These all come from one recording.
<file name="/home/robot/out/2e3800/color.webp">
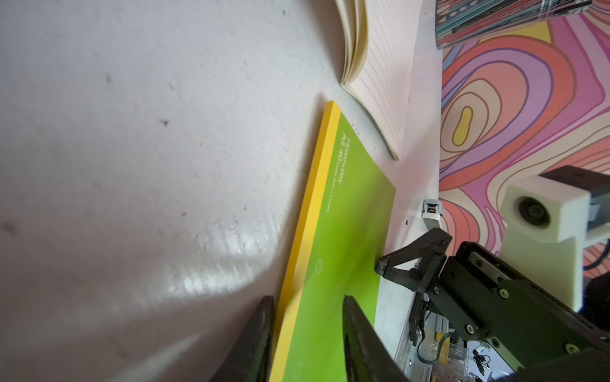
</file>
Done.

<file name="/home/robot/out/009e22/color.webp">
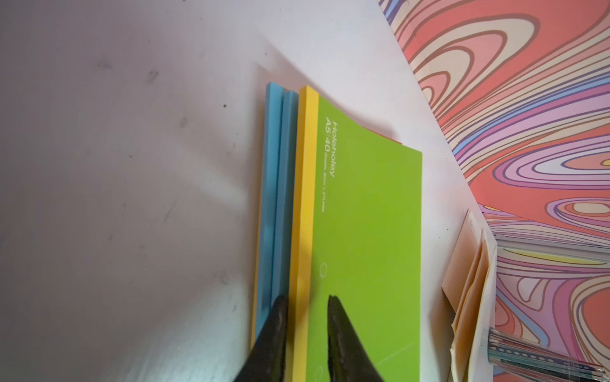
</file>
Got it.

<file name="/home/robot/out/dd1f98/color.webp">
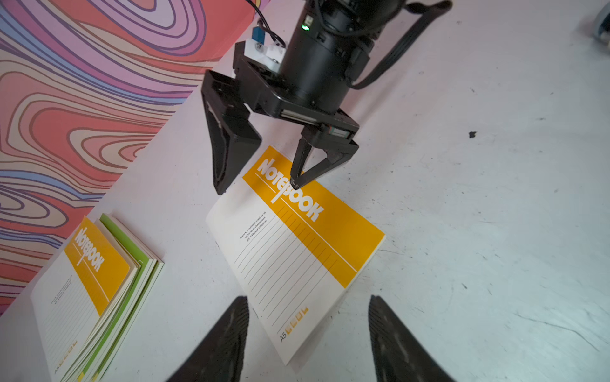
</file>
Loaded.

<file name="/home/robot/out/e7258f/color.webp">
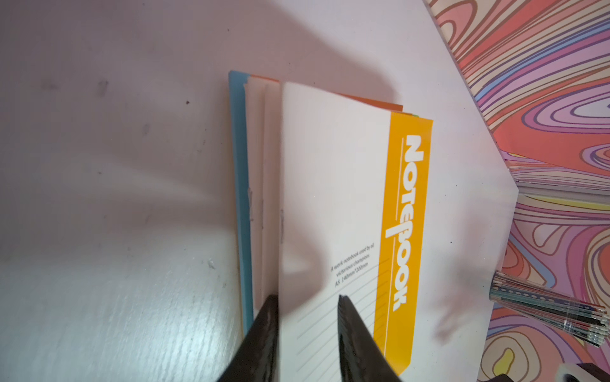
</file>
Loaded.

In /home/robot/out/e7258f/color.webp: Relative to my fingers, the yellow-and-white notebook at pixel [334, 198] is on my right.
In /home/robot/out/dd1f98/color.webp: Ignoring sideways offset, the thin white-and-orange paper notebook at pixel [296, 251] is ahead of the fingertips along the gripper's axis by 11.3 cm.
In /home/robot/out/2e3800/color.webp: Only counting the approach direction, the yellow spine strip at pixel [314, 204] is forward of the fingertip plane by 3.2 cm.
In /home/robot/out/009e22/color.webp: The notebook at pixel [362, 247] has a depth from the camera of 13.4 cm.
